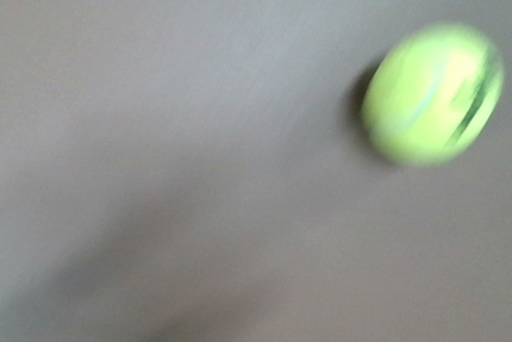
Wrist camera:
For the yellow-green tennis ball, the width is 6.5 cm.
